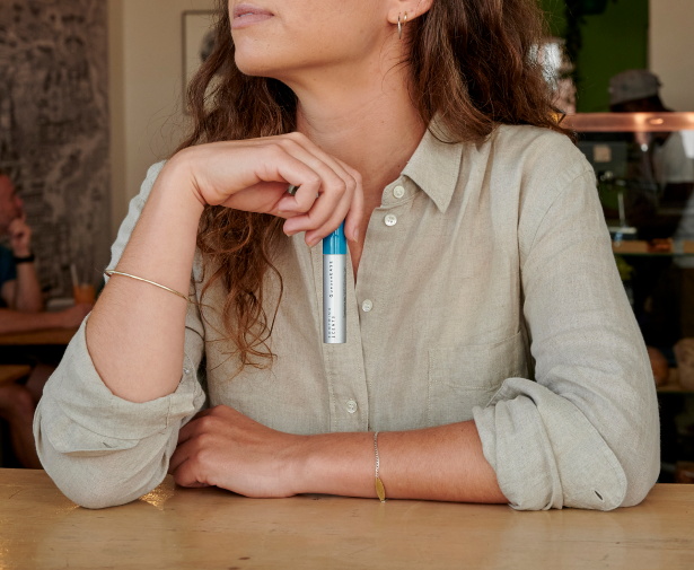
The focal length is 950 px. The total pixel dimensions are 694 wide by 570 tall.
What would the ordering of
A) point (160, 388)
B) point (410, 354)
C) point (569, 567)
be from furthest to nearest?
point (410, 354), point (160, 388), point (569, 567)

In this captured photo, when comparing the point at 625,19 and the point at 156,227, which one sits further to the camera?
the point at 625,19

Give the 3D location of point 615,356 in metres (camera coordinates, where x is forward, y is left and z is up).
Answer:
(1.14, -0.32, -0.09)

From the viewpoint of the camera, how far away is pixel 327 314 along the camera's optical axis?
3.56ft

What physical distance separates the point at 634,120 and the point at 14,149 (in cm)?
254

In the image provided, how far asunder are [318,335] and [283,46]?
411 mm

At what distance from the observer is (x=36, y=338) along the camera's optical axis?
12.2ft

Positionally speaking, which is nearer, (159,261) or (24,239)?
(159,261)

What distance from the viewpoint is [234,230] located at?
1.42 metres

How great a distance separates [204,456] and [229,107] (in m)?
0.63

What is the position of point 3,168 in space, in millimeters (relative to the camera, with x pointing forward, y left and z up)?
(3941, 1420, 481)

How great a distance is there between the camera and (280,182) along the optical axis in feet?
3.96

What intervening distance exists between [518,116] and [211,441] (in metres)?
0.69

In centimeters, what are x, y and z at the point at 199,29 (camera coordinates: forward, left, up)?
(493, 77, 132)

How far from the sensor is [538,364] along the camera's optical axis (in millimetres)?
1202

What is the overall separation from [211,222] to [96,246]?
3434 millimetres

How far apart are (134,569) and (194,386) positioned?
37cm

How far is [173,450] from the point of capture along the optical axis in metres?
1.20

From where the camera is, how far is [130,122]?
5066 mm

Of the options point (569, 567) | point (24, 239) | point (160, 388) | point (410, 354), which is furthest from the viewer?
point (24, 239)

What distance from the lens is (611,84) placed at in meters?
4.14

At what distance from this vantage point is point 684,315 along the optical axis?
3.10 meters
